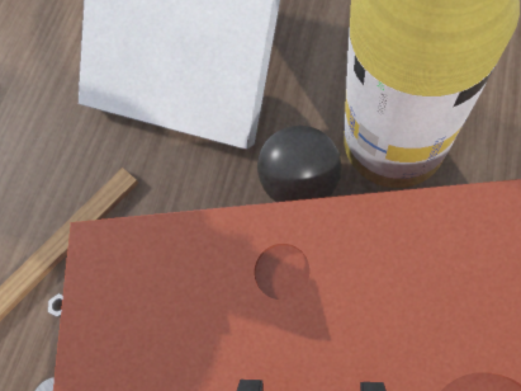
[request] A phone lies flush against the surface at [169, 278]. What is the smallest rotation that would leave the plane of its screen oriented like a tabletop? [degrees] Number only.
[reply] 0
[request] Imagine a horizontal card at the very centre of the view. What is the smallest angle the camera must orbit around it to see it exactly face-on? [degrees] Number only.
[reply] 20
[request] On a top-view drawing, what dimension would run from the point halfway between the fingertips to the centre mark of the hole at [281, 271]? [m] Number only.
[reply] 0.05
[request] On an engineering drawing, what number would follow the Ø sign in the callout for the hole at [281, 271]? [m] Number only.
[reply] 0.02
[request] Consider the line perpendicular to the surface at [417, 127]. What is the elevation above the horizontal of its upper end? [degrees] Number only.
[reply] 0
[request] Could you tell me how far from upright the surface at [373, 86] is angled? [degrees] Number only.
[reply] 0
